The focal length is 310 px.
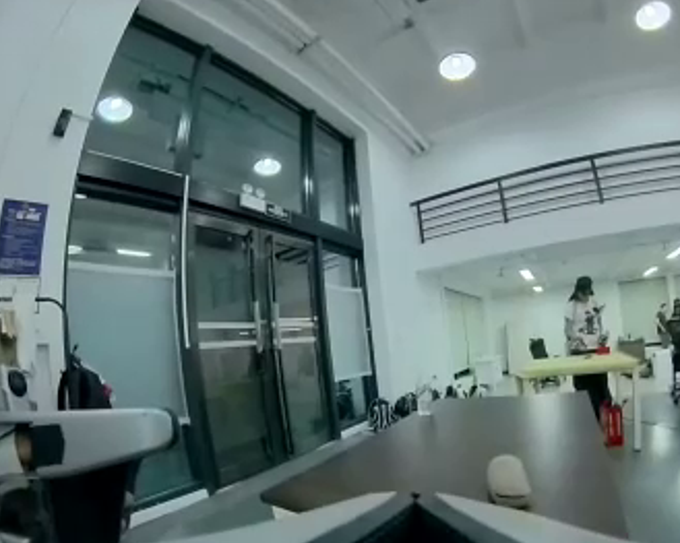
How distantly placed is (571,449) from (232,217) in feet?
10.151

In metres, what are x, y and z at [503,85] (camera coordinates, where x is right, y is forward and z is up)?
(2.368, 4.285, 3.058)

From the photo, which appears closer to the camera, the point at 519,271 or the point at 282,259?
the point at 282,259

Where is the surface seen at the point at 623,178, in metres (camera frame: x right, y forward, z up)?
(3.855, 3.321, 1.549)

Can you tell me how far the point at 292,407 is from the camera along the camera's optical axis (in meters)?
3.010

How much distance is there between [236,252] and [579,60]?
17.784 feet

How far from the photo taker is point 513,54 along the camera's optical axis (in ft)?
12.691

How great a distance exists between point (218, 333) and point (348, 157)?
10.540 ft

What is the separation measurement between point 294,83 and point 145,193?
2.255 m

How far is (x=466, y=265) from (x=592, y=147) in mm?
2710

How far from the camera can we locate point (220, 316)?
272.1cm

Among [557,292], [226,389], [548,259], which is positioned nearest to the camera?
[226,389]

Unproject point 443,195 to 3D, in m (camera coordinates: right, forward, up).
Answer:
(1.658, 5.029, 1.314)

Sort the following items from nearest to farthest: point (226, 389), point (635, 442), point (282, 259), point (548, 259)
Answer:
point (635, 442), point (226, 389), point (282, 259), point (548, 259)

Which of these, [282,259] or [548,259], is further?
[548,259]

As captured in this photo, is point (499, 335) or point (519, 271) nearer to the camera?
point (519, 271)

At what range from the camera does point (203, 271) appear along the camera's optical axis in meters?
2.712

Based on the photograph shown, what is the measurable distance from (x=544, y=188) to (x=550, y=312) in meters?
4.064

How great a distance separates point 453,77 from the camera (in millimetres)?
3986

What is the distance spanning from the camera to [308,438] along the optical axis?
3.054 meters

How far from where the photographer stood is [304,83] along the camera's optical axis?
12.205 ft

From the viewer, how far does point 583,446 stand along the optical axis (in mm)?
532

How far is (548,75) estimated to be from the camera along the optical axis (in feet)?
12.849
